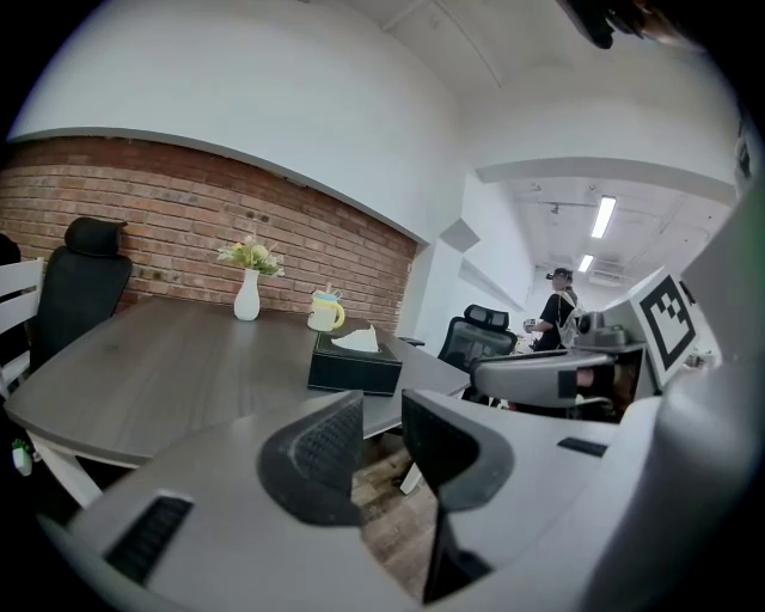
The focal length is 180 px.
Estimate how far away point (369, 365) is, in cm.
38.7
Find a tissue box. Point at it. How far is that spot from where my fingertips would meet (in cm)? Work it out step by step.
Where the fingertips would meet: pixel (395, 388), depth: about 11.0 cm
Tissue box: pixel (338, 368), depth: about 37.0 cm
Forward = object depth - fingertip depth = 37.0 - 11.0 = 26.0 cm
Right of the fingertips: about -10.3 cm
Down from the fingertips: about 8.2 cm
Distance = sqrt(forward^2 + right^2 + down^2) = sqrt(26.0^2 + (-10.3)^2 + 8.2^2) = 29.1 cm
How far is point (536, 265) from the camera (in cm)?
442.8
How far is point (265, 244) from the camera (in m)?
0.757
